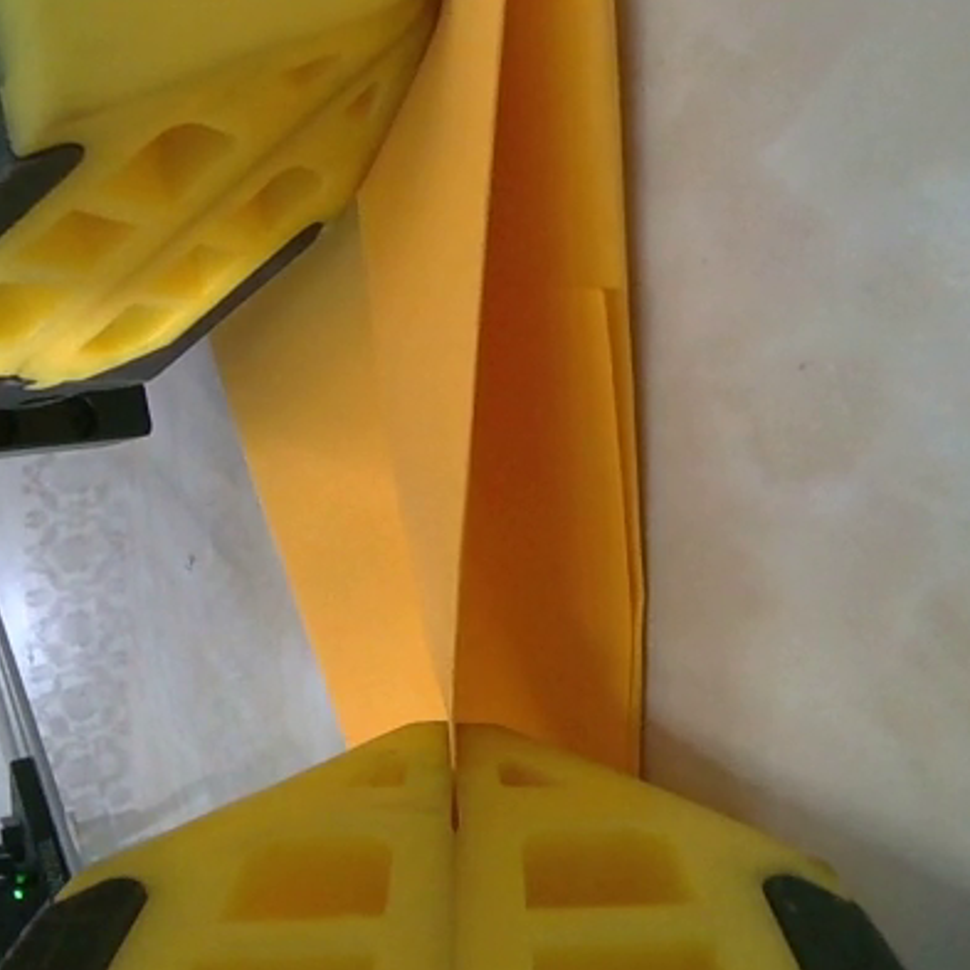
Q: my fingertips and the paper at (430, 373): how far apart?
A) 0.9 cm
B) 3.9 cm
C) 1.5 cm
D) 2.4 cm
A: B
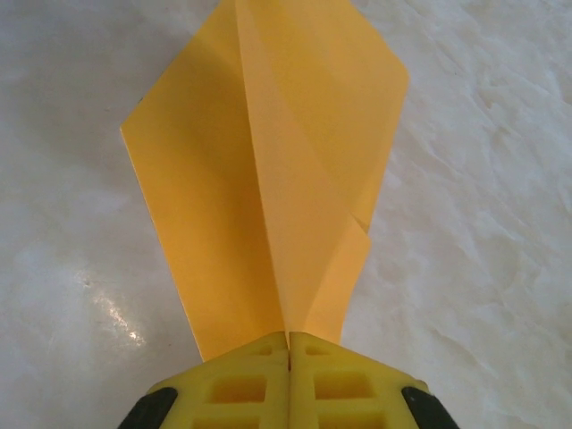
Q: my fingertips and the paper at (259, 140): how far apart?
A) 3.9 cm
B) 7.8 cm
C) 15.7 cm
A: B
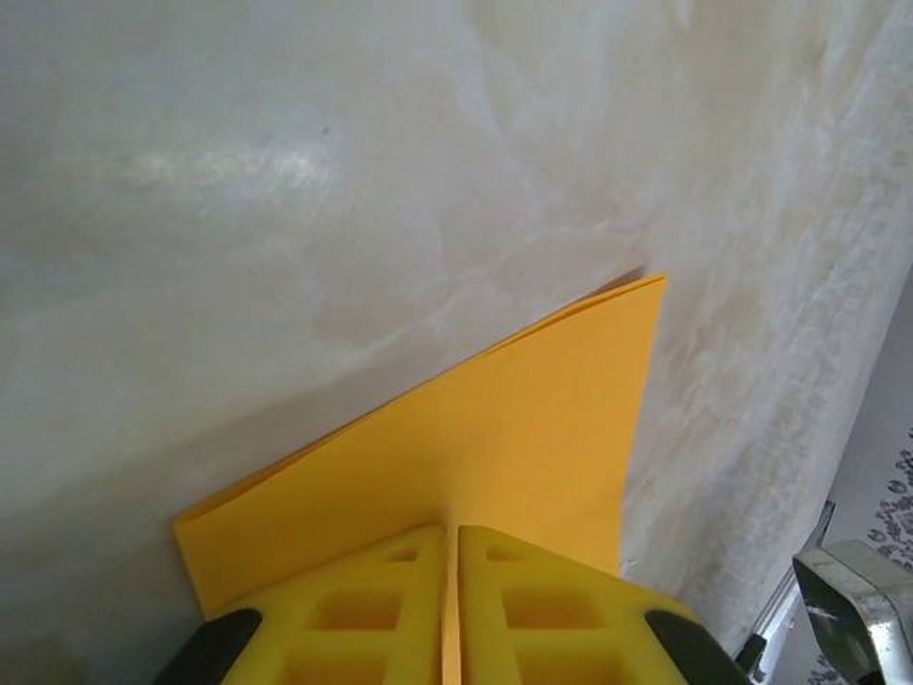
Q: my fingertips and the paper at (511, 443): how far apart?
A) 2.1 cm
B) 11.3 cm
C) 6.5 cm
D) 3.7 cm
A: A
